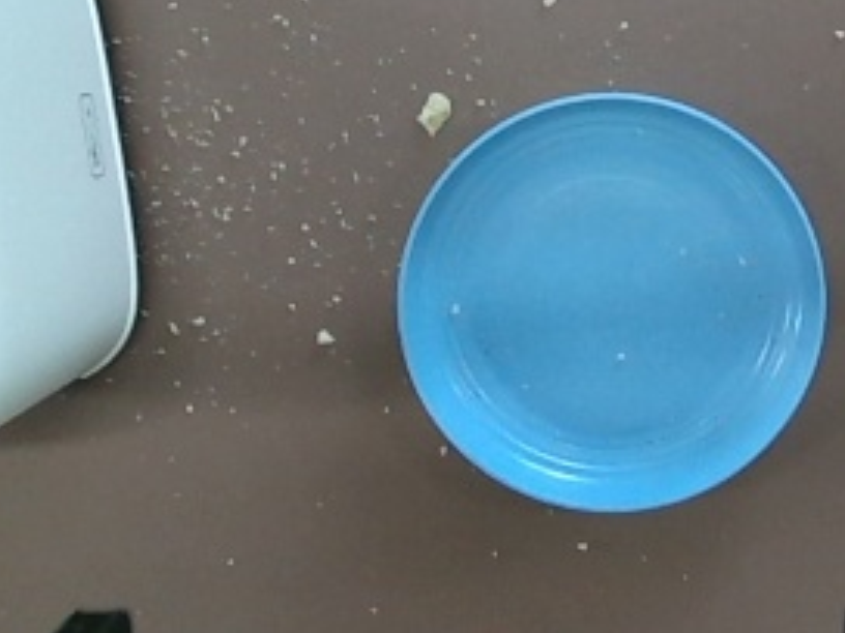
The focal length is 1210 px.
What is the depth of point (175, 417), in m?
0.588
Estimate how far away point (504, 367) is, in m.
0.578
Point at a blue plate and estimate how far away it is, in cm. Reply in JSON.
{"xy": [610, 268], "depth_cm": 57.1}
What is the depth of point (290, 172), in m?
0.574
